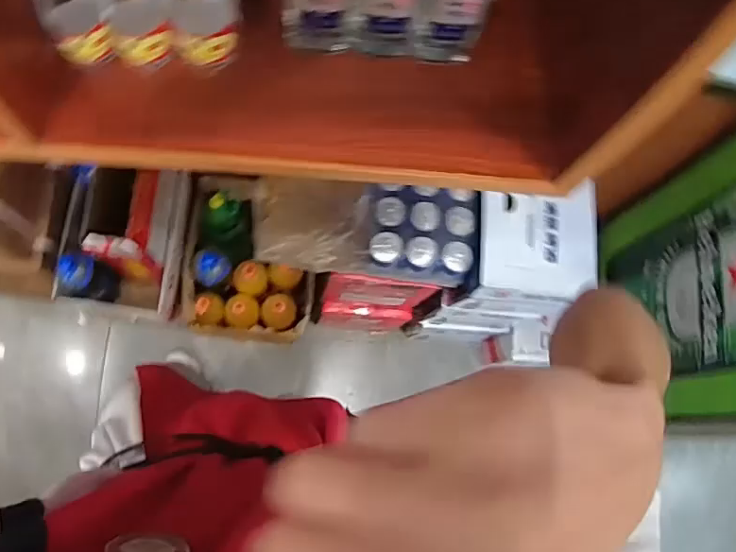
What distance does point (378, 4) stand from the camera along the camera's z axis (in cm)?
57.4

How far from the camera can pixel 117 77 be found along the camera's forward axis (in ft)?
2.016

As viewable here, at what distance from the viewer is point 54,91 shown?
58.2 centimetres

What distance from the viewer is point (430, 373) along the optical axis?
5.534 feet

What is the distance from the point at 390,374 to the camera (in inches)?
68.06

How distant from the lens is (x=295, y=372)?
1.691 m

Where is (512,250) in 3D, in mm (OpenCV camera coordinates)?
(266, -40, 1038)

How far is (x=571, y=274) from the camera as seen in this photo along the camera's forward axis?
41.97 inches

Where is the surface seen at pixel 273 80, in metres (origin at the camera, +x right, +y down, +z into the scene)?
(-0.111, -0.238, 0.674)

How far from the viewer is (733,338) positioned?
1011 millimetres

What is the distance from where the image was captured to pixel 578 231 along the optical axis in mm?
1053

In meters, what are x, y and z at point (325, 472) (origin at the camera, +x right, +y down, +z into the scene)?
(-0.008, 0.045, 0.128)
